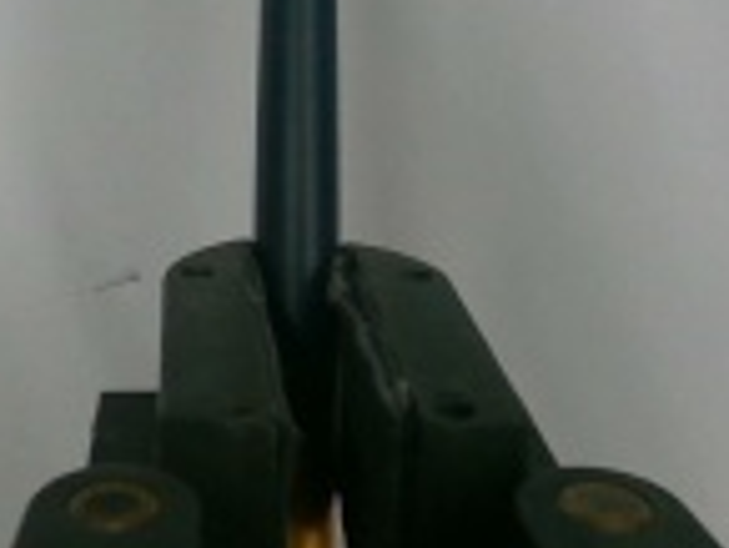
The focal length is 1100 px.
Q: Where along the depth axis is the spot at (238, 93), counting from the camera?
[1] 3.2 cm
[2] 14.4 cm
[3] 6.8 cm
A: 2
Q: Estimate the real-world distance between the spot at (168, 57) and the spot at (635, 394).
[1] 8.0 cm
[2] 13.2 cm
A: 1
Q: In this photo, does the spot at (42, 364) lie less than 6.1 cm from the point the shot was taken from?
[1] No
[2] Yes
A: 1
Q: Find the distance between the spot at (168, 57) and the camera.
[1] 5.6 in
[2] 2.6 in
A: 1
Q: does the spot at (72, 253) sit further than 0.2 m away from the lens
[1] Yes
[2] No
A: 2
